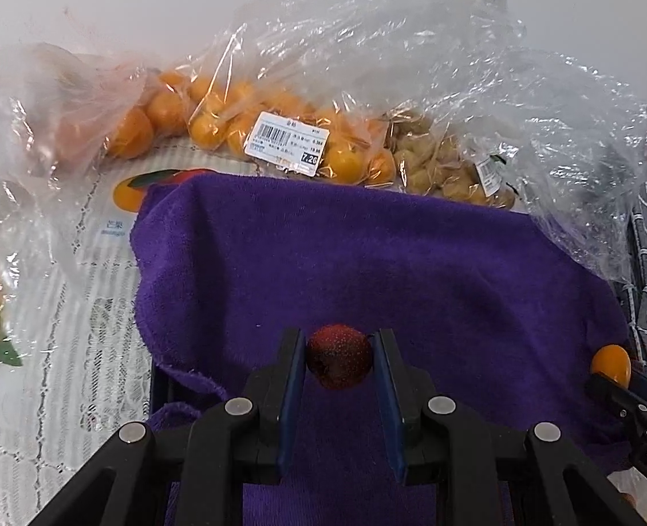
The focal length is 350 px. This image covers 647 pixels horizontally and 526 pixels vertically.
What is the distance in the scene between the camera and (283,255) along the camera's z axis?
0.533 feet

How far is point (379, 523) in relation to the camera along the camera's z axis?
0.109 m

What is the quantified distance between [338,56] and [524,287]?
0.718 ft

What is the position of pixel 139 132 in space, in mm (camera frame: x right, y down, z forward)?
(-123, -85, 198)

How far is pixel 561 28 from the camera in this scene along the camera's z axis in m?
0.212

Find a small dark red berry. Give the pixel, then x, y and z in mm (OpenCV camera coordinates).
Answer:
(340, 356), at (5, 31, 112)

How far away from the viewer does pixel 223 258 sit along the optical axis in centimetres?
15.3

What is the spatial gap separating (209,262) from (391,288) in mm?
86

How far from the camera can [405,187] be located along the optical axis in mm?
219

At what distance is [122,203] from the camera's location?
0.570ft

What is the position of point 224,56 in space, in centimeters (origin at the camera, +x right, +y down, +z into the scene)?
(-7.7, -15.5, 22.6)

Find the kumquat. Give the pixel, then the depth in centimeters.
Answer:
(610, 361), 15.7 centimeters

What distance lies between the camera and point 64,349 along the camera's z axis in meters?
0.124

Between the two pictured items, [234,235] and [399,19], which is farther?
[399,19]

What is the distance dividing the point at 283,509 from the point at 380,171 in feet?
0.615

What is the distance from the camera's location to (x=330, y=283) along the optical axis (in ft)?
0.532

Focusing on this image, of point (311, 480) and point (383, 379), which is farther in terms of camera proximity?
point (311, 480)

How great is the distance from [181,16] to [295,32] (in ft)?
0.336

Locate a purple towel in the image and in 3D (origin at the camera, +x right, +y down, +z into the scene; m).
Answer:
(373, 265), at (0.024, 0.001, 0.171)

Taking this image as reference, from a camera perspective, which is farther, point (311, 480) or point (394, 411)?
point (311, 480)
